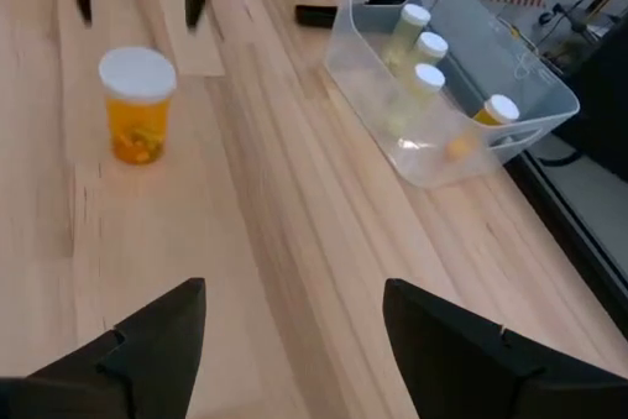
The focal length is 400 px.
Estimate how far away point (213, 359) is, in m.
0.228
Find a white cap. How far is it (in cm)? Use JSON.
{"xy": [136, 72], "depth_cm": 24.1}
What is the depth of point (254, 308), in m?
0.250
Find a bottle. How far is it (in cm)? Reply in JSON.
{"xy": [425, 82], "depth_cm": 31.7}
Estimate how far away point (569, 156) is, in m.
1.893
